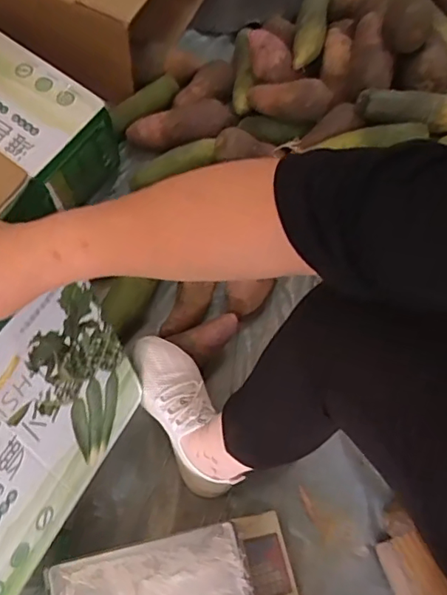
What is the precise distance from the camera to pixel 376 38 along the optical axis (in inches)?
38.34

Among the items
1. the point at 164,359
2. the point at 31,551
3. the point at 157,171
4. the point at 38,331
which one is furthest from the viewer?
the point at 157,171

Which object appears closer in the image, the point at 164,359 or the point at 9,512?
the point at 9,512

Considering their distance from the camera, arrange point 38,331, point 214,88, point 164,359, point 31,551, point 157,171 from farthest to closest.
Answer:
point 214,88, point 157,171, point 164,359, point 31,551, point 38,331

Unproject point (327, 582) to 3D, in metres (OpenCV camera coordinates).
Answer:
(0.143, 0.394, 0.682)

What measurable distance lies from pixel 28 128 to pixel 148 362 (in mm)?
415

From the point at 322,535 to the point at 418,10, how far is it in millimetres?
857

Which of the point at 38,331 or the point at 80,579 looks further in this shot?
the point at 80,579

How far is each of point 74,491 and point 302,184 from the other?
0.463 m

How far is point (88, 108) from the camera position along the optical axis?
2.821ft

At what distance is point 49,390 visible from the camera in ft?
1.730

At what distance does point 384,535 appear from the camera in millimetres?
719

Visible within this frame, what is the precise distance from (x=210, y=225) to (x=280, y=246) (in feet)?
0.149

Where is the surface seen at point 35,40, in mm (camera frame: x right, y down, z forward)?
(-353, -467, 1056)

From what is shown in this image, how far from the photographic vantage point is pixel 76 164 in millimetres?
857

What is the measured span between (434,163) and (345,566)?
23.70 inches

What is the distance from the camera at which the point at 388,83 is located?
3.176ft

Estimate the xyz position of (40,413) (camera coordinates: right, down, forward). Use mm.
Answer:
(-188, 120, 522)

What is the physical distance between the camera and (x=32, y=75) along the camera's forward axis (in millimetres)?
876

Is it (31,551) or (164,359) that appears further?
(164,359)

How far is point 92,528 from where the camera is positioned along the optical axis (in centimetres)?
70.0

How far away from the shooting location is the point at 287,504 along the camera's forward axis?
0.736 metres

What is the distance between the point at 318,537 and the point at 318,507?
4.2 centimetres
